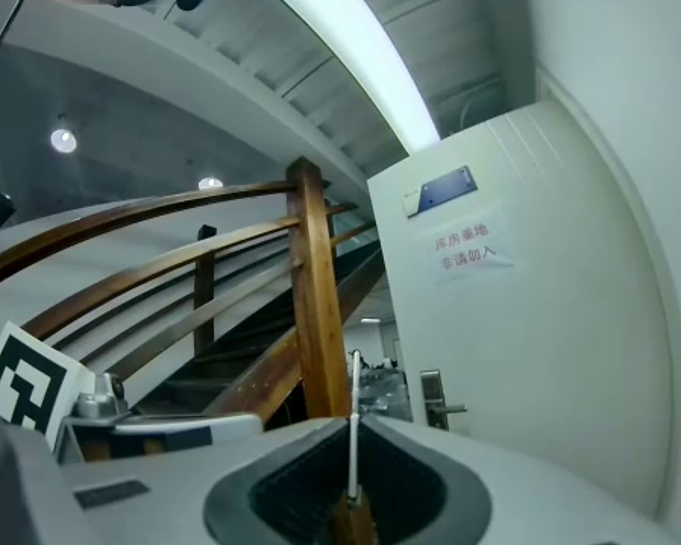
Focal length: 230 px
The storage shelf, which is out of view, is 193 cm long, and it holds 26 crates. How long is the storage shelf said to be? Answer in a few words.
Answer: 193 cm long
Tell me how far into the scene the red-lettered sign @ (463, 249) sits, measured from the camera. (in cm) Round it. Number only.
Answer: 70
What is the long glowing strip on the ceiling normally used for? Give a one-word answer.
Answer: Lighting
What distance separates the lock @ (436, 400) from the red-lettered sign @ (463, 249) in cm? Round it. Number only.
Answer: 51
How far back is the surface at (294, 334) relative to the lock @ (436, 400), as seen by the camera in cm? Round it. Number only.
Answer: 32
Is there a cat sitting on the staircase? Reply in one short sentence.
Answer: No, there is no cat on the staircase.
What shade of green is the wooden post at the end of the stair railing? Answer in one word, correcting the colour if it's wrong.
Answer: Brown
